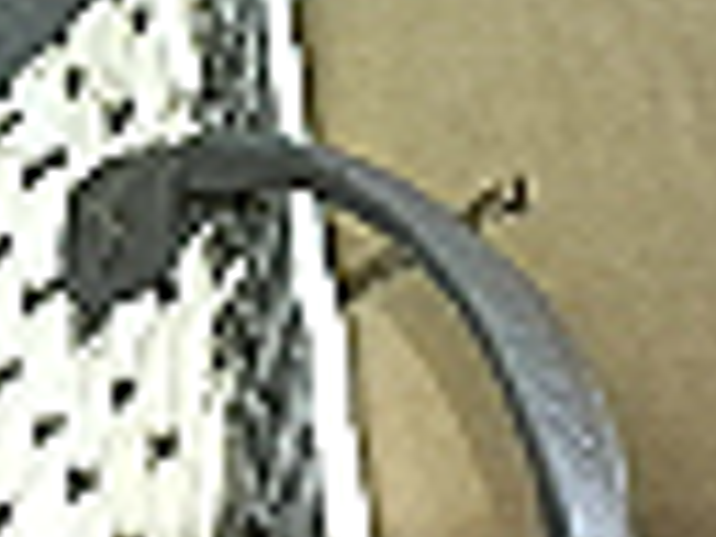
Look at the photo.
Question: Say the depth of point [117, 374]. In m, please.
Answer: 0.202 m

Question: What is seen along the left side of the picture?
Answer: It is a cream surface patterned with small black marks.

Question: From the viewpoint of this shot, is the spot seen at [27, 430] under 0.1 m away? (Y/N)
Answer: N

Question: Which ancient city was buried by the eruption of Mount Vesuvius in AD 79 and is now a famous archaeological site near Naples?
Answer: The ancient city was Pompeii.

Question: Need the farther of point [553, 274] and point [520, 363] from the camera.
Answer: point [553, 274]

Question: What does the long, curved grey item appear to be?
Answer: It appears to be a strap or handle.

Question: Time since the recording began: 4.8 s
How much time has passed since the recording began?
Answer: The time since the recording began is 4.8 s.

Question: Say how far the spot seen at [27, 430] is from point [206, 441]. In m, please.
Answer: 0.060 m

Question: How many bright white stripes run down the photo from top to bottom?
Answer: There is one bright white stripe.

